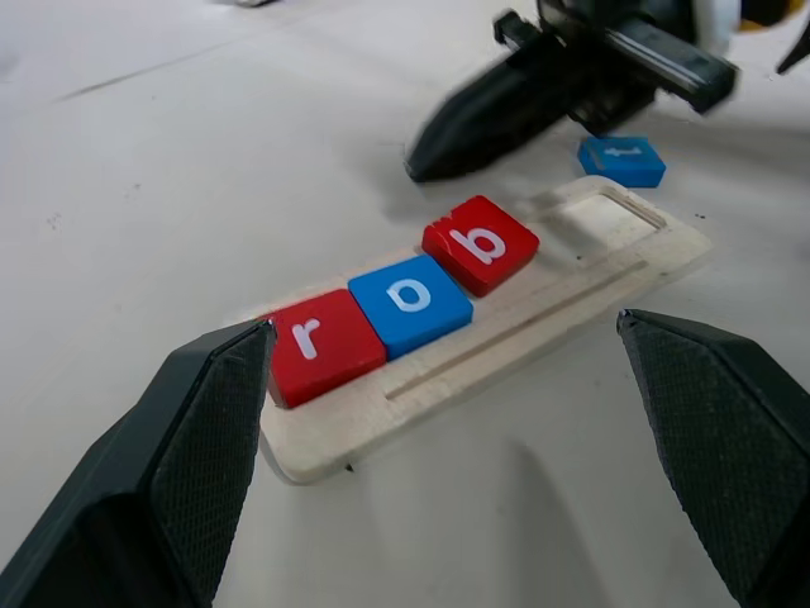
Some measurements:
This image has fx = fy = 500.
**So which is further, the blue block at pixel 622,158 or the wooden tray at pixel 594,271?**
The blue block.

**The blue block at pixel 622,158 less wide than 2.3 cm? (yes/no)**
No.

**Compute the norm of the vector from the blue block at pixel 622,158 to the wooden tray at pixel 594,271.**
7.2 cm.

